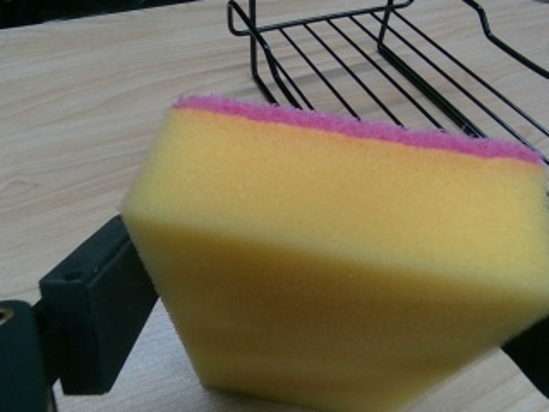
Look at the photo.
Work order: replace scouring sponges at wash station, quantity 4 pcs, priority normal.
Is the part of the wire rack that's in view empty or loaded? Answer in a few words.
It looks empty.
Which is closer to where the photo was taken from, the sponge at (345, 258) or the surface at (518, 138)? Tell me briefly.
The sponge at (345, 258) is nearer.
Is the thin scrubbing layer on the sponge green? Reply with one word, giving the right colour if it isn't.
Pink
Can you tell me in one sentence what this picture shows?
A yellow sponge with a pink scrubbing layer is held up close to the camera by dark gripper fingers, with a black wire rack on a light wood-grain surface behind it.
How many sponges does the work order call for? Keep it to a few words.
4 pcs
